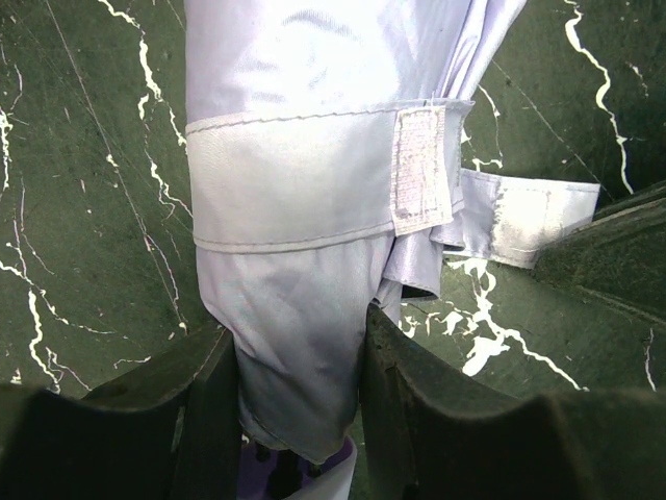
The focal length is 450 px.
Please determine how far apart pixel 302,289 and pixel 149,272 are. In mm, please. Digits only.
72
How far back from the lens is the strap at 292,192? In mm, please. Digits only.
96
What distance is pixel 149,272 from the camera at? In mm, please. Digits only.
148
What is the depth value of pixel 302,289? In mm, please. Digits only.
101
Depth-wise, pixel 602,330 or pixel 381,388: which comes first?
pixel 381,388
Distance of pixel 350,286 from the lens? In mm, please. Digits only.
106
Would you say pixel 54,370 sits under 200 millimetres away from the camera? Answer yes or no.
Yes.
